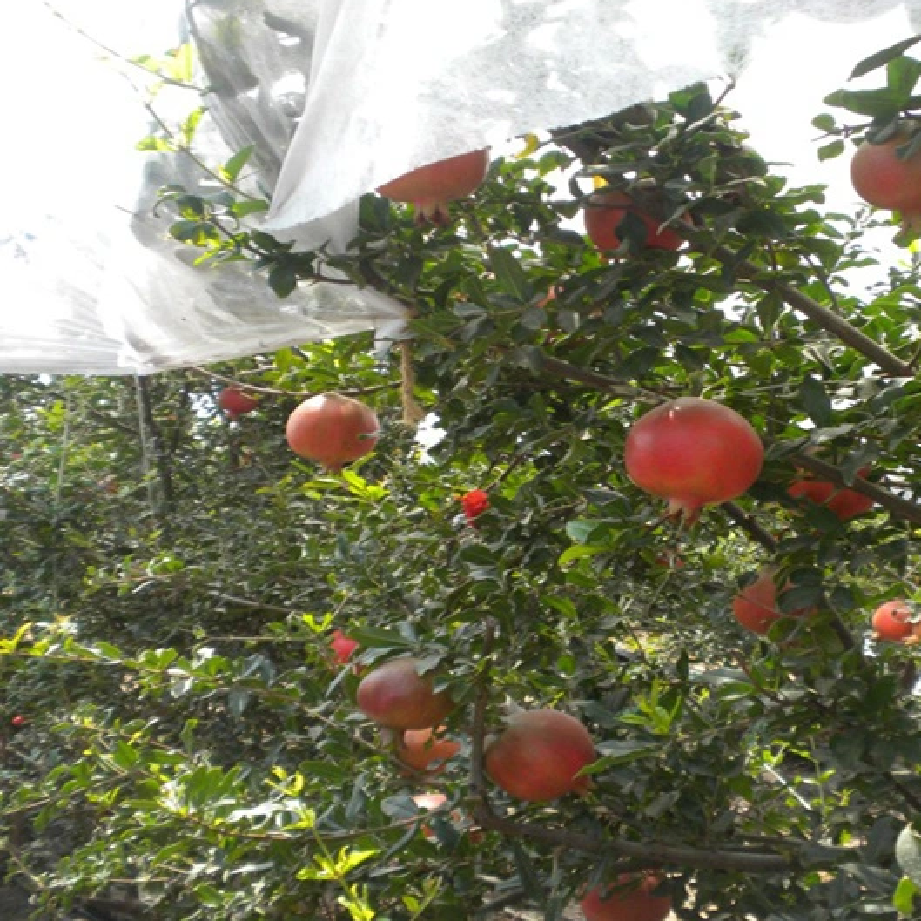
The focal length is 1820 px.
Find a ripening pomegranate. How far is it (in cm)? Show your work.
Pixel: (693, 455)
Endpoints: (625, 453), (765, 455)
Size in pixels = √((765 − 625)² + (455 − 453)²) = 140 px
Actual size ≈ 8.6 cm
Depth = focal length × actual size / size in pixels = 1820 × 8.6 / 140 = 111.8 cm
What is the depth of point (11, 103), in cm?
123.0
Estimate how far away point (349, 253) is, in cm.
129.3
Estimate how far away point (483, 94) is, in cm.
84.7
